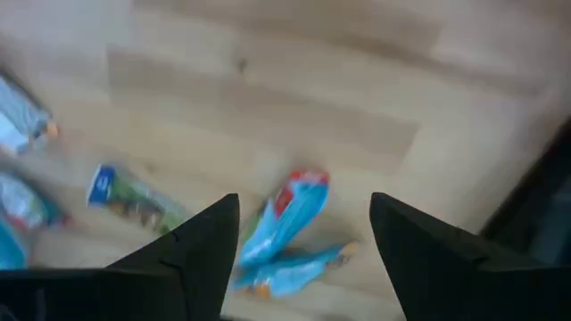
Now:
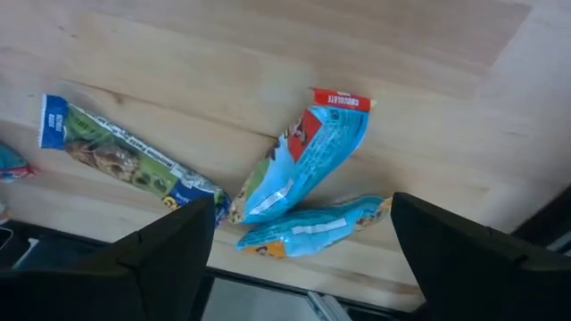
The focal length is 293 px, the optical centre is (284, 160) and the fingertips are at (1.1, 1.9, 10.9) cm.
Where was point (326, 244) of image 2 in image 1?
[302, 283]
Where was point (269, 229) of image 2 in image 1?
[258, 271]
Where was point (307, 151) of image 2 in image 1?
[286, 211]
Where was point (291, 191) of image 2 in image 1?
[274, 241]
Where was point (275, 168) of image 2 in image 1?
[263, 223]
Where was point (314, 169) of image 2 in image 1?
[290, 225]
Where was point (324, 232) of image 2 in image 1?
[300, 273]
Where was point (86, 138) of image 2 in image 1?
[124, 197]
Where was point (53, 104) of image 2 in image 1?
[104, 171]
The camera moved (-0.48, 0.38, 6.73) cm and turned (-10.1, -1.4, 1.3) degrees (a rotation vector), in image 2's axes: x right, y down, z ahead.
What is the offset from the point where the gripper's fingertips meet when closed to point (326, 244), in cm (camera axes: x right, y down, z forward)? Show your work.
Same point in image 1: (302, 283)
Lens distortion: small
Without the rotation = (302, 283) rotated by (10.1, 1.4, -1.3) degrees = (310, 226)
Disparity in y = 226 - 244 = -18 px
Pixels from centre = 226 - 160 = 66 px
Depth = (focal length * move down - pixels from centre * move ahead) / disparity = (293 * 0.38 - 66 * 6.73) / (-18) = (111.34 - 444.18) / (-18) = -332.84 / (-18) = 18.5 cm
Right of the camera = (x - centre x) * depth / focal length = (326 - 284) * 18.5 / 293 = 2.7 cm
Down from the camera = (y - centre y) * depth / focal length = (244 - 160) * 18.5 / 293 = 5.3 cm
From the fingertips = (right, down, depth) - fingertips = (2.7, 5.3, 18.5) - (1.1, 1.9, 10.9) = (1.6, 3.4, 7.6) cm
Between the fingers? no
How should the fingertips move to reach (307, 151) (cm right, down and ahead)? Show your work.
Same point in image 1: (286, 211)
Lens distortion: small, but the point shifts too little to triangulate reliably
Estimated depth ≈ 14.7 cm
Right of the camera = (x - centre x) * depth / focal length = (307 - 284) * 14.7 / 293 = 1.2 cm
Down from the camera = (y - centre y) * depth / focal length = (151 - 160) * 14.7 / 293 = -0.5 cm
From the fingertips = (right, down, depth) - fingertips = (1.2, -0.5, 14.7) - (1.1, 1.9, 10.9) = (0.1, -2.4, 3.8) cm
Between the fingers? no
